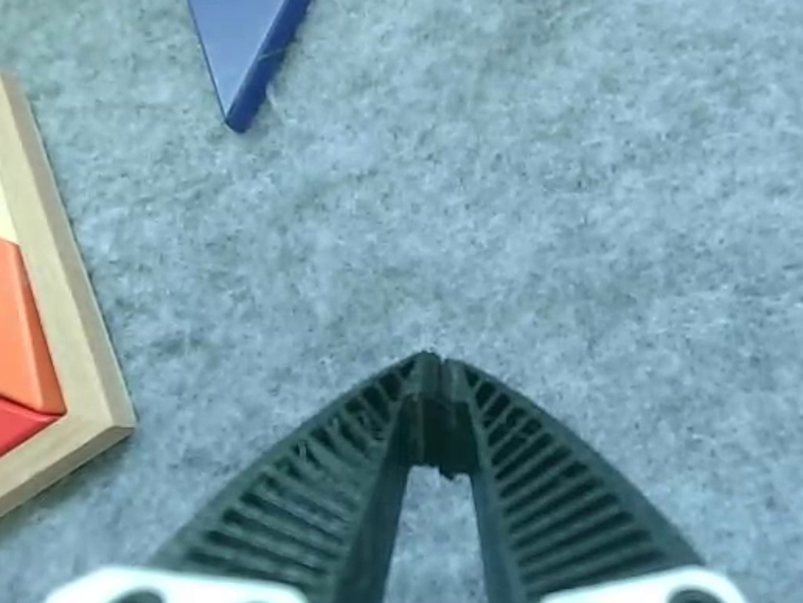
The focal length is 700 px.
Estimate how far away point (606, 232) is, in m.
0.16
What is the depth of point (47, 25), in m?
0.22
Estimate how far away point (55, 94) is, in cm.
21.2
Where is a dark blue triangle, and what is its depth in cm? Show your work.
Position in the image: (241, 16)
Opposite edges: (200, 41), (308, 8)
Span in the image = √((308 − 200)² + (41 − 8)²) = 113 px
Actual span ≈ 3.1 cm
Distance from the camera = focal length × actual span / span in the image = 700 × 3.1 / 113 = 19.2 cm
